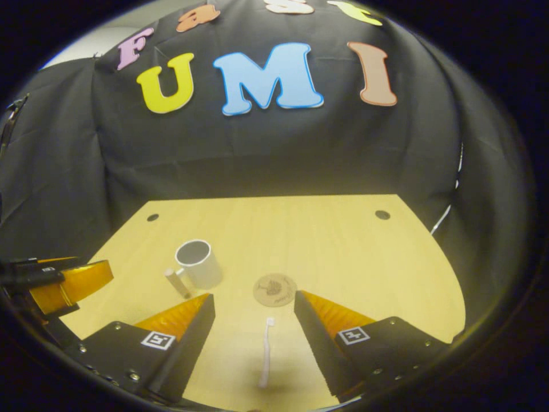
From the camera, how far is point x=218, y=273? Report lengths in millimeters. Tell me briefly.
Roughly 338 mm.

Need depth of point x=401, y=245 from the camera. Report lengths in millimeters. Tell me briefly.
Roughly 423 mm from the viewpoint.

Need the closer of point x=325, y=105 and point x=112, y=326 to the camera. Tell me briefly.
Point x=112, y=326, by the look of it.

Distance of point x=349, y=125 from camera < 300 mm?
No

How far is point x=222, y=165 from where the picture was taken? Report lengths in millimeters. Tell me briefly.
Approximately 726 mm.

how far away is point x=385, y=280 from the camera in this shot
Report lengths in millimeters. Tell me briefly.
That's 336 mm.

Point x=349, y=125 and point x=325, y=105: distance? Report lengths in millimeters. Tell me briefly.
They're about 116 mm apart.

